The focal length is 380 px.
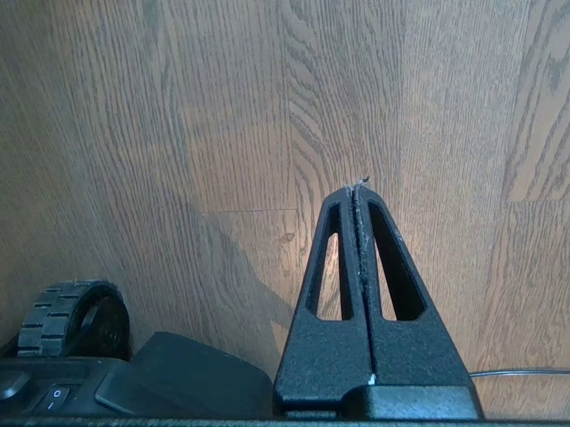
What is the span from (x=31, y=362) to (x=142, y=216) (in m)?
0.194

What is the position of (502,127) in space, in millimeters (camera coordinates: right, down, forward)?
(243, -96, 399)

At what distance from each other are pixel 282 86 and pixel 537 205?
0.335 m

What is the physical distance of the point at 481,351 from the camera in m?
0.528

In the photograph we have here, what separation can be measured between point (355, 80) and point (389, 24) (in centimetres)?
6.3

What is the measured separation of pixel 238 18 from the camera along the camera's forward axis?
0.396 metres

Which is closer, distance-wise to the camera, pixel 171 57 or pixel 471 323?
pixel 171 57

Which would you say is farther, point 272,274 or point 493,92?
point 272,274

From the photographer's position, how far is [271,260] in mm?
509

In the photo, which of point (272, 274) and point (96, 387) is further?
point (272, 274)

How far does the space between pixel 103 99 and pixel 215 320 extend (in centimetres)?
32.3

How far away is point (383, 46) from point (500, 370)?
19.43 inches

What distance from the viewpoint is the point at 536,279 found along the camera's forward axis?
0.471 meters

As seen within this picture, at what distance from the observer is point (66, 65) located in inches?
17.29

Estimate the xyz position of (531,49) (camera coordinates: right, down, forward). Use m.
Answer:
(0.254, -0.170, 0.365)

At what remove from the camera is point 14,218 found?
52.8 cm

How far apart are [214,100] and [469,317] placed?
1.438ft

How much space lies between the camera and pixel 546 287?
1.559ft

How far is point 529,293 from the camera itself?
18.96 inches

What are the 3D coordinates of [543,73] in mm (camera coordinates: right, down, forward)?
(273, -148, 372)

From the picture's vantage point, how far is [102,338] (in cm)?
50.8
